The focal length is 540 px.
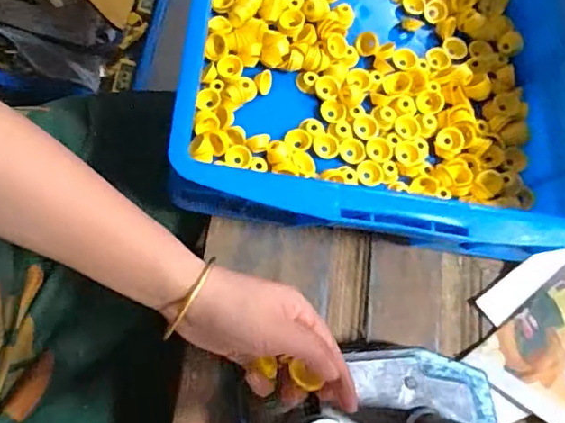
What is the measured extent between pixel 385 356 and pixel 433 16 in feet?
1.146

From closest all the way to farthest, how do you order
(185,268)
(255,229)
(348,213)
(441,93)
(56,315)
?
1. (185,268)
2. (348,213)
3. (56,315)
4. (255,229)
5. (441,93)

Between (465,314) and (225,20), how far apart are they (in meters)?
0.351

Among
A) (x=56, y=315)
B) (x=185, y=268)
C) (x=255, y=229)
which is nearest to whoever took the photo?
(x=185, y=268)

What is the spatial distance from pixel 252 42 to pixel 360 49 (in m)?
0.115

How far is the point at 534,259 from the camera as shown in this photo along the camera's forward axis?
1.787 feet

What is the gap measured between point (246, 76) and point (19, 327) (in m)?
0.302

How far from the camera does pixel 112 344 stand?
1.664ft

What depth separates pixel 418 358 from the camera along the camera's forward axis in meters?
0.469

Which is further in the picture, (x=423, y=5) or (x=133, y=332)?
(x=423, y=5)

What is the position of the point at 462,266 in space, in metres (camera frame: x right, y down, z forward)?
(0.162, 0.048, 0.551)

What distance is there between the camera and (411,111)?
546 mm

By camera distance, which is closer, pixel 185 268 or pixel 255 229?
pixel 185 268

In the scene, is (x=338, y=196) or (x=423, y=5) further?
(x=423, y=5)

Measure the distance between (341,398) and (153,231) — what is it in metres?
0.167

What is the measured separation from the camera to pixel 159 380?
53.6cm

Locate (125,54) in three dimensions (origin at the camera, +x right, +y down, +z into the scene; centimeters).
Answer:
(-30.7, -30.8, 100.5)

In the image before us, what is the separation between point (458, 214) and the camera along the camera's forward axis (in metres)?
0.428

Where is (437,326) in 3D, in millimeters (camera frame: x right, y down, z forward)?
(133, 98, 532)

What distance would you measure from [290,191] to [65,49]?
71.9 centimetres

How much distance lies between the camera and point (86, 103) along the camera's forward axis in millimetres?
543

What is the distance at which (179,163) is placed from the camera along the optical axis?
38.9 cm

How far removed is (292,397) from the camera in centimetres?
39.4
